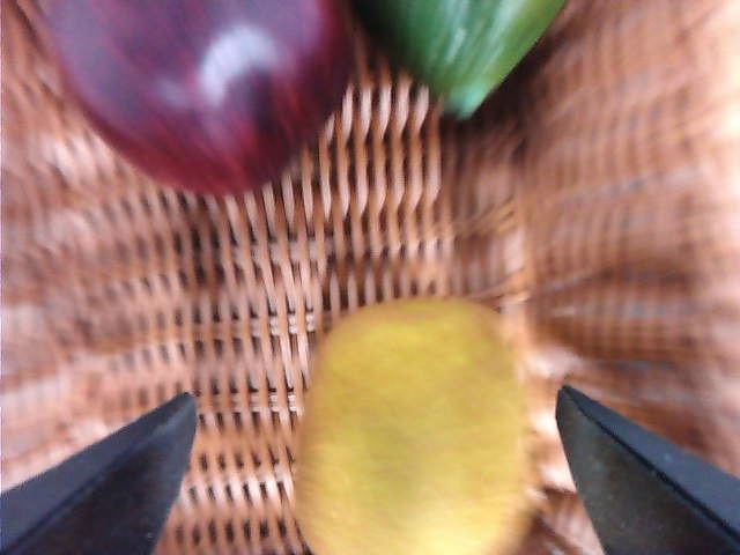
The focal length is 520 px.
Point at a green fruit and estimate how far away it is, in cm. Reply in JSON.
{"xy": [463, 39], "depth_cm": 10.7}
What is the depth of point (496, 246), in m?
0.155
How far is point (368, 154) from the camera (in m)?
0.151
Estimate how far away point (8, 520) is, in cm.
7.3
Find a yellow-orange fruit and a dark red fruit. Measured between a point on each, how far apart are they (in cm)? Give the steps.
Yellow-orange fruit: at (416, 429), depth ≈ 10.7 cm
Dark red fruit: at (198, 87), depth ≈ 9.6 cm
Difference in the image plane ≈ 7.7 cm
Depth difference = 10.7 - 9.6 = 1.1 cm
Total distance = √(difference in the image plane² + depth difference²) = √(7.7² + 1.1²) = 7.8 cm
